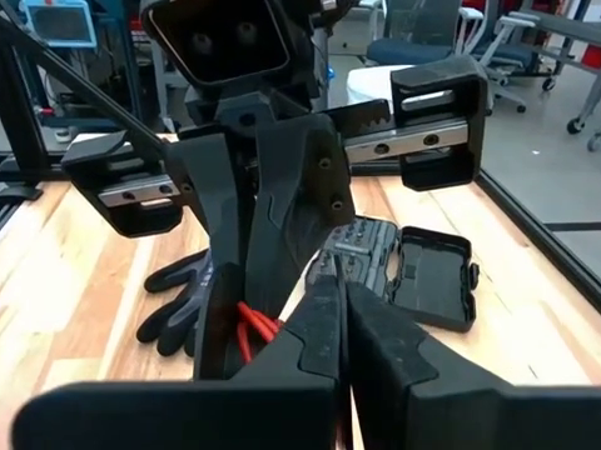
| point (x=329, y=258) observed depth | 49.1 centimetres. |
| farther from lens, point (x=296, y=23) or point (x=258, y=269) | Point (x=296, y=23). |
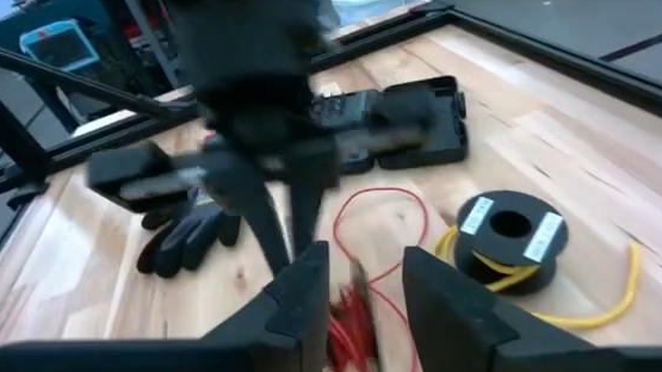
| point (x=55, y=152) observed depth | 65.0 centimetres. |
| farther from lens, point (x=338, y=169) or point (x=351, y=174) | Point (x=351, y=174). |
